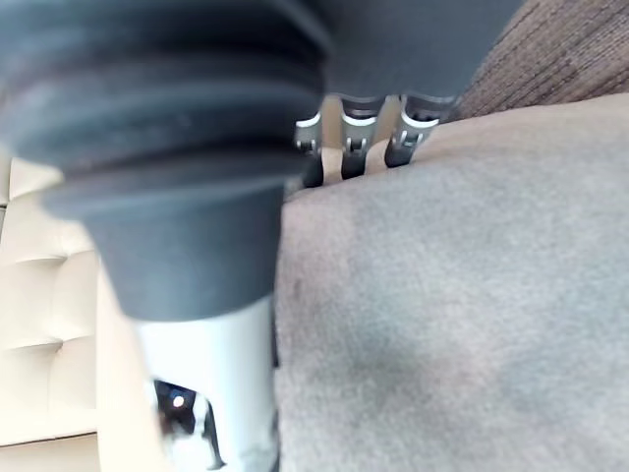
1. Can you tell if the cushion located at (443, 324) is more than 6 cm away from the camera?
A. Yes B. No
A
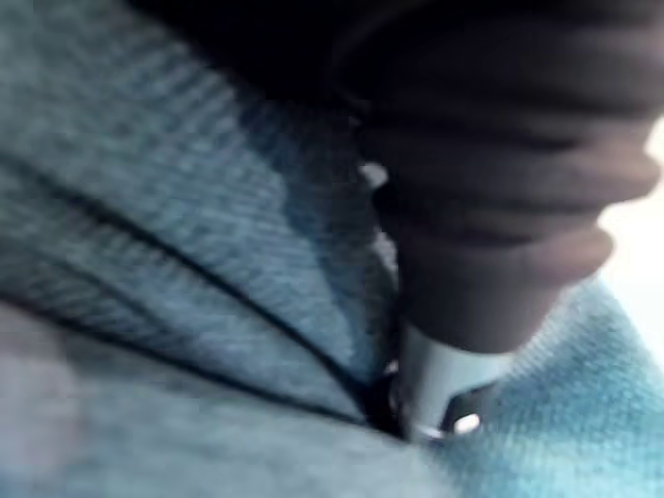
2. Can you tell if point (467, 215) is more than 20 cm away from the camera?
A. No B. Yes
A
